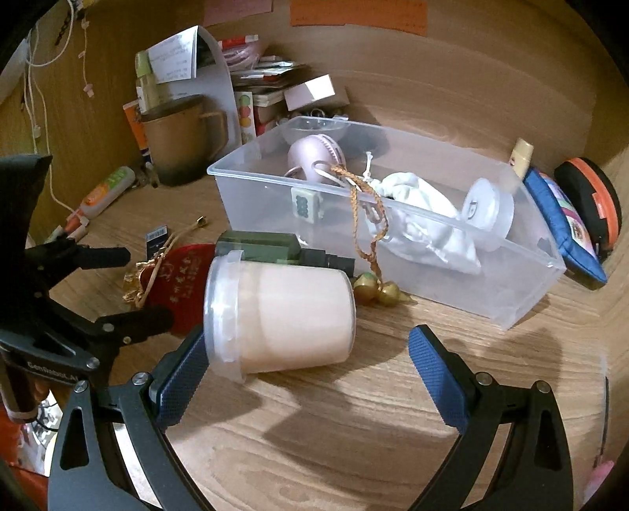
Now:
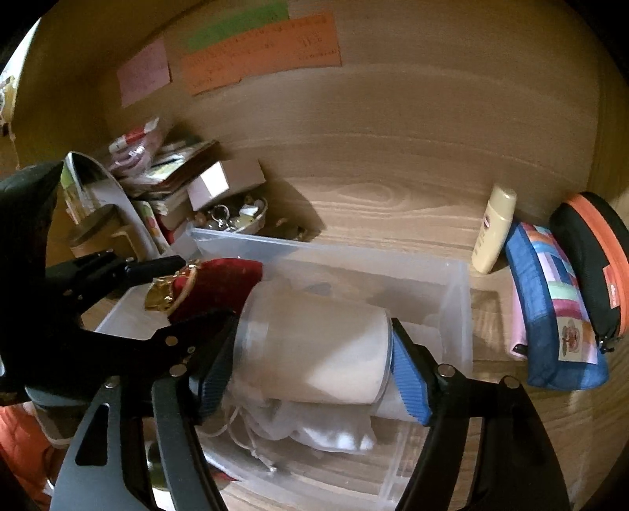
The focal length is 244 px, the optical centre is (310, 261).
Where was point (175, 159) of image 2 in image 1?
[280, 66]
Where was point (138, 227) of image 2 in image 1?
[228, 115]
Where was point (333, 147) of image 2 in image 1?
[410, 89]
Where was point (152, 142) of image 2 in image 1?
[256, 50]
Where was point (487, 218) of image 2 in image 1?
[512, 159]
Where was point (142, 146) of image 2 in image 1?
[246, 50]
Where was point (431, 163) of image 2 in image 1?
[476, 116]
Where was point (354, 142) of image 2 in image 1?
[425, 90]
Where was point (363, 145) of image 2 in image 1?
[431, 93]
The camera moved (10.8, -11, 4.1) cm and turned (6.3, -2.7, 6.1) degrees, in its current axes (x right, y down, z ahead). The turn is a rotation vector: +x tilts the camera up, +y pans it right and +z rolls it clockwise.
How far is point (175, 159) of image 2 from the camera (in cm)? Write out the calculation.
Match in image 1: (280, 66)
Lens distortion: too large to triangulate
Estimated depth: about 24.3 cm
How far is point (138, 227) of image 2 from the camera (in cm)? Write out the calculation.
Match in image 1: (228, 115)
Lens distortion: too large to triangulate
Estimated depth: about 25.7 cm
